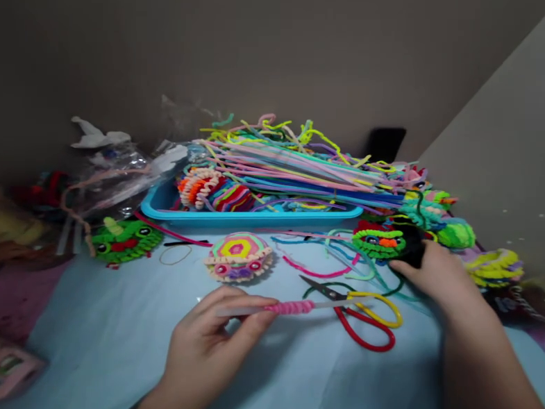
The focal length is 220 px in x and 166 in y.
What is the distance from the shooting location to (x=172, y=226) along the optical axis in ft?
1.35

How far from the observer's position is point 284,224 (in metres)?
0.42

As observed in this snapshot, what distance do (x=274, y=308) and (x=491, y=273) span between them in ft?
1.19

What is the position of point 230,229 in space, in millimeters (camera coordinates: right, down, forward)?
(-72, 60, 409)

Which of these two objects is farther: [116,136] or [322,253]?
[116,136]

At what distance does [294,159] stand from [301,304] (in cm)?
30.8

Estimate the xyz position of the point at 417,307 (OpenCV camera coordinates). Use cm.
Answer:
(22.2, 20.7, 30.9)

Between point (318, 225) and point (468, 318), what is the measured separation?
0.26 meters

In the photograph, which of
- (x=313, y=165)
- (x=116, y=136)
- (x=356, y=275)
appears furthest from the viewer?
(x=116, y=136)

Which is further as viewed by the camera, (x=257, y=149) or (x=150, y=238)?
(x=257, y=149)

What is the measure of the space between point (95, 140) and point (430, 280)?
64.7cm

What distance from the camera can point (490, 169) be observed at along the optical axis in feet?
1.34

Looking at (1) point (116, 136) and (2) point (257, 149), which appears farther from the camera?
(1) point (116, 136)

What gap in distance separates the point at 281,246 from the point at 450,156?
0.47 metres

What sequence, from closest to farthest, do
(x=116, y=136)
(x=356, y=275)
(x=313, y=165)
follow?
1. (x=356, y=275)
2. (x=313, y=165)
3. (x=116, y=136)

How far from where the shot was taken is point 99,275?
34.2 centimetres

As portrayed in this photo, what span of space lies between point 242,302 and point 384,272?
27.1 cm

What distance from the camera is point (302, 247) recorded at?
0.38m

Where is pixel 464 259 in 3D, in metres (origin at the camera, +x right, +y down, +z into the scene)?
(0.372, 0.141, 0.381)

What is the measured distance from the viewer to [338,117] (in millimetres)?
1103

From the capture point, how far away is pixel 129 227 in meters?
0.35

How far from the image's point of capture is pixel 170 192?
1.373ft

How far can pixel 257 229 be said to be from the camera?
0.41 meters
